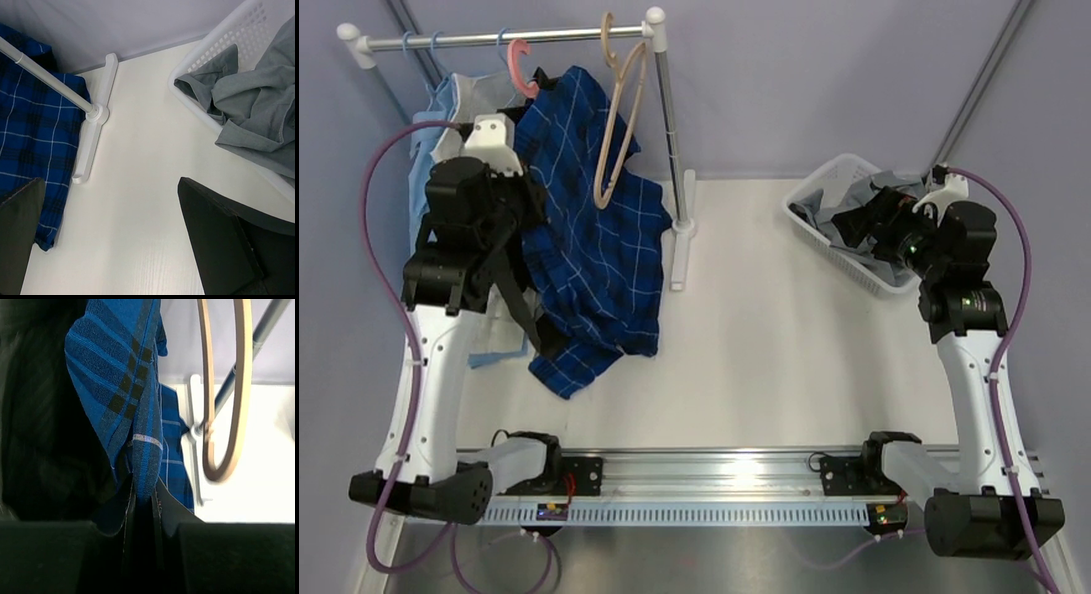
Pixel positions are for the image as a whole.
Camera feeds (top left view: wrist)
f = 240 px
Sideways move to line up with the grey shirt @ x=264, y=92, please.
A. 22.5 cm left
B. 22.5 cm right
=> B. 22.5 cm right
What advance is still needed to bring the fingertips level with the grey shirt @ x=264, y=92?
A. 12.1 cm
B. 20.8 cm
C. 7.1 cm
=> B. 20.8 cm
